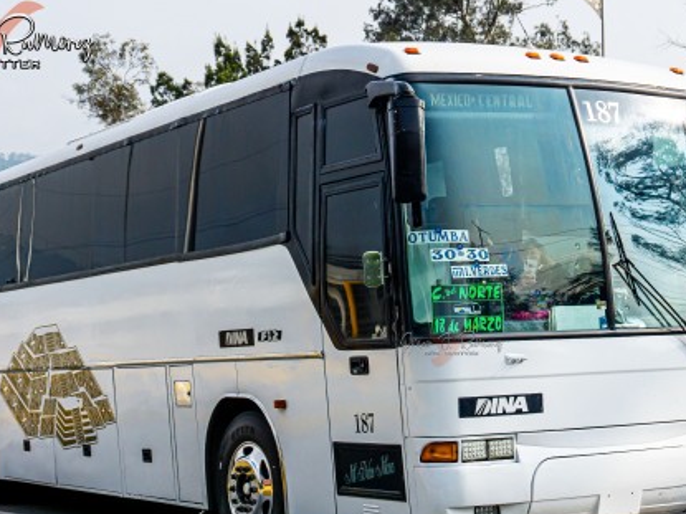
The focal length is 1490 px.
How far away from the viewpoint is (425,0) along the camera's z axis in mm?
47954

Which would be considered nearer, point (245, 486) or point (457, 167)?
point (457, 167)

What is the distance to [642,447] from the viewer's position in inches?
362

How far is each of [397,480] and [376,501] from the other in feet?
1.05

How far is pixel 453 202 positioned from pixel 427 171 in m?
0.25

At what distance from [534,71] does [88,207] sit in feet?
18.9

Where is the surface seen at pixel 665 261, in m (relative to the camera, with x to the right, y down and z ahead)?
(2.08, 0.03, 9.59)

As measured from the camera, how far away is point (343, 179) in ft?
31.9

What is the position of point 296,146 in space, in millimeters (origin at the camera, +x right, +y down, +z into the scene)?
(-323, -772, 10386)

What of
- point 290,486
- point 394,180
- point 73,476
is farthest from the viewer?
point 73,476

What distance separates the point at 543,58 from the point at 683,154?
1.19m

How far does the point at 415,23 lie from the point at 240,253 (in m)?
38.2

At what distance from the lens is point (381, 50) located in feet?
31.2

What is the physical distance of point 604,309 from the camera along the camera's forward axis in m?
9.28

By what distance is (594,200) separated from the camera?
30.8 ft

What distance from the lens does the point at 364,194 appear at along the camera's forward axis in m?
9.47

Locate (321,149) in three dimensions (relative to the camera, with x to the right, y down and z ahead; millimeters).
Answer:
(-145, -724, 10033)

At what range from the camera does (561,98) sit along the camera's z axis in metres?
9.64

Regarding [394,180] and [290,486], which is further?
[290,486]

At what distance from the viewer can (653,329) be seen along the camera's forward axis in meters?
9.44

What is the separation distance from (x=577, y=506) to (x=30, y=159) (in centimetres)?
877

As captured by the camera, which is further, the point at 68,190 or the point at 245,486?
the point at 68,190

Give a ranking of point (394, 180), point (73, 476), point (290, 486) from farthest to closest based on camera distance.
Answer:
point (73, 476) > point (290, 486) > point (394, 180)
